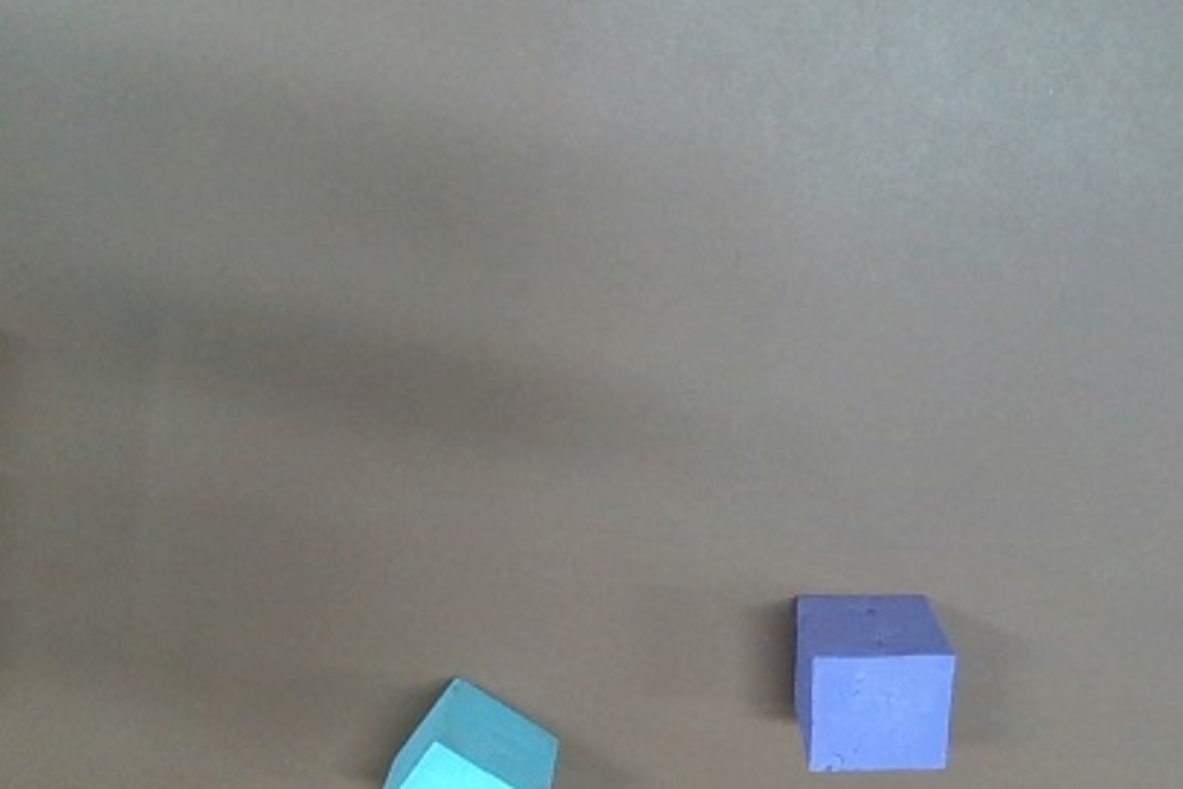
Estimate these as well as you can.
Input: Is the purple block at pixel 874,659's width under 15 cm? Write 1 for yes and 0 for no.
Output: 1
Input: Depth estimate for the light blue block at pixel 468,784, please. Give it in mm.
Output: Depth: 506 mm.
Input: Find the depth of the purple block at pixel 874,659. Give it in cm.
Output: 48.5 cm or so.
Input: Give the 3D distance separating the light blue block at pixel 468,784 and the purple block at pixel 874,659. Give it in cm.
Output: Around 19.0 cm.
